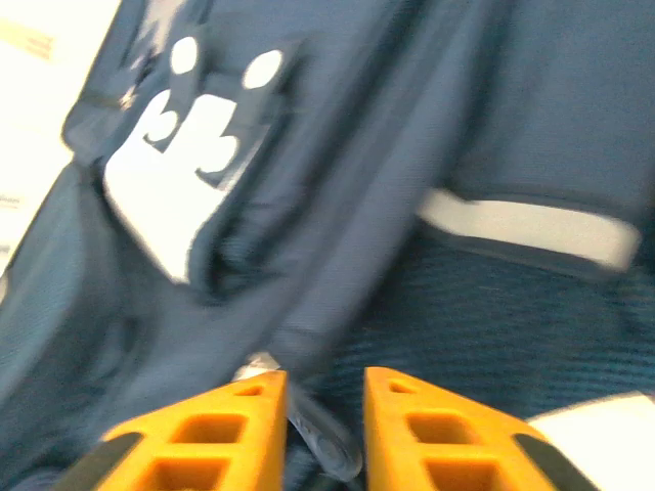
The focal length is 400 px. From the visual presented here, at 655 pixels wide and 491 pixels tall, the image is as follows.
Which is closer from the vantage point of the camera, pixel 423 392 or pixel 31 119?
pixel 423 392

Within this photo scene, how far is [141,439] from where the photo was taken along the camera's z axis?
62mm

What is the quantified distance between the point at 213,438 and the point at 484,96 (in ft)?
0.353

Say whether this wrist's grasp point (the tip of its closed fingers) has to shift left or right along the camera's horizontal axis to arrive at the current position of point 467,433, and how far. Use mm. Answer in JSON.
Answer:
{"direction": "right", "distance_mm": 23}

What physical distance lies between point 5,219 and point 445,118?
64.8cm

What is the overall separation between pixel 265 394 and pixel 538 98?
0.327 feet

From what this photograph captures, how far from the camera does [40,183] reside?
20.41 inches

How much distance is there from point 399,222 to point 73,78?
1.758ft

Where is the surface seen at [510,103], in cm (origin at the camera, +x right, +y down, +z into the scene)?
(5.0, -3.9, 10.9)

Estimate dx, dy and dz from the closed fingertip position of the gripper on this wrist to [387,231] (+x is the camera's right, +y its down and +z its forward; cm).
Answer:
(1.4, -3.9, 1.0)

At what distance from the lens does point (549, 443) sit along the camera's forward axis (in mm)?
61

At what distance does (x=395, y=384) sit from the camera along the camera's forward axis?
0.082 metres

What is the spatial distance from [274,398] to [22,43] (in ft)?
2.120

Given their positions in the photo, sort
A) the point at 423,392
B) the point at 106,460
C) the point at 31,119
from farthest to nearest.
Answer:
the point at 31,119 → the point at 423,392 → the point at 106,460

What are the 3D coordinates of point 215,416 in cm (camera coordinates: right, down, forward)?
(-2.1, 3.1, 7.2)

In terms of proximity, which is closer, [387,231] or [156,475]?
[156,475]

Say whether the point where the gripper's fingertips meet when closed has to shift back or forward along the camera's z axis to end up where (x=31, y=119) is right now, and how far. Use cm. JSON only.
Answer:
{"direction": "forward", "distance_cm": 44.1}

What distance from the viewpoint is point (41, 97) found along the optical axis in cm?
53.2

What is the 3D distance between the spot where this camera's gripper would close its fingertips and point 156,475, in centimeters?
4.3

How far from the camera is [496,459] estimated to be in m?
0.058

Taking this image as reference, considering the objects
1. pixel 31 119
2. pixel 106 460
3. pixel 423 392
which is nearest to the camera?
pixel 106 460

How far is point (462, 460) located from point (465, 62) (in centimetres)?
9.4

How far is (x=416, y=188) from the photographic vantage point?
10.3 cm

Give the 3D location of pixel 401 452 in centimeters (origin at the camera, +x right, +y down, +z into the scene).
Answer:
(1.1, 3.1, 5.9)

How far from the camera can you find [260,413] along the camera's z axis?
7.0cm

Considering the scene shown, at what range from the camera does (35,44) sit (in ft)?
1.701
